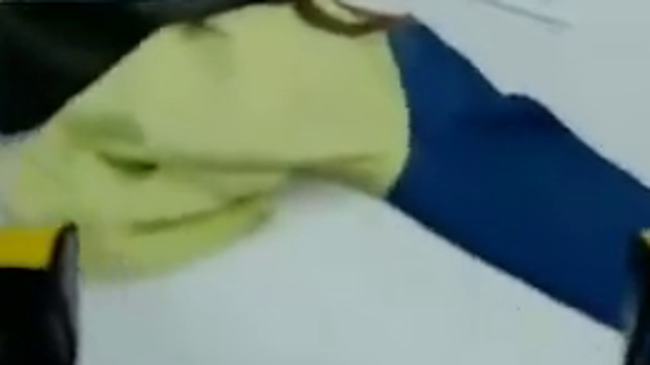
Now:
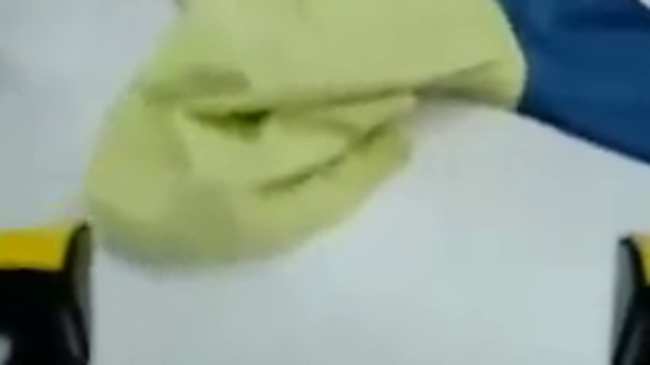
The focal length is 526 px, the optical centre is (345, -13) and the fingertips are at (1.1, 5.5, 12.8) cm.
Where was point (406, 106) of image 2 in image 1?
[277, 182]
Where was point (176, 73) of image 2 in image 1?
[91, 118]
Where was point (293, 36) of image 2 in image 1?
[204, 101]
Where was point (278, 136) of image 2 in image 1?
[159, 186]
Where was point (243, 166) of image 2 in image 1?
[121, 204]
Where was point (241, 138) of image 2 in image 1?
[127, 182]
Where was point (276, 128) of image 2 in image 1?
[159, 180]
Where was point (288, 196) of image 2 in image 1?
[148, 238]
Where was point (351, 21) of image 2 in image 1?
[260, 96]
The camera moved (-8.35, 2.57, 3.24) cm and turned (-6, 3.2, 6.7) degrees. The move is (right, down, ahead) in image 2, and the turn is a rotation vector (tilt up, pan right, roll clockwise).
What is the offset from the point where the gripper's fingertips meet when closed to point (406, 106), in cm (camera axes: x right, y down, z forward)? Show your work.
Match in image 1: (277, 182)
Lens distortion: small
With the camera's turn undone = (277, 182) rotated by (6, -3.2, -6.7) degrees = (269, 131)
Disparity in x = 269 - 406 = -137 px
Pixels from centre = 269 - 345 = -76 px
Depth = (focal length * move right - pixels from centre * move ahead) / disparity = (526 * (-8.35) - (-76) * 3.24) / (-137) = (-4392.1 - (-246.24)) / (-137) = -4145.86 / (-137) = 30.3 cm
Right of the camera ~ 3.6 cm
Down from the camera ~ 7.0 cm
Offset = (right, down, depth) - fingertips = (3.6, 7.0, 30.3) - (1.1, 5.5, 12.8) = (2.5, 1.5, 17.5) cm
If I closed now, would that point be between the fingertips? no
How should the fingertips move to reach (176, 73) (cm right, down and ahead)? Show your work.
Match in image 1: (91, 118)
Lens distortion: too large to triangulate
Depth ~ 28.8 cm
Right of the camera ~ -9.7 cm
Down from the camera ~ 4.9 cm
Offset = (right, down, depth) - fingertips = (-9.7, 4.9, 28.8) - (1.1, 5.5, 12.8) = (-10.8, -0.6, 16.0) cm
If I closed now, would that point be between the fingertips? no
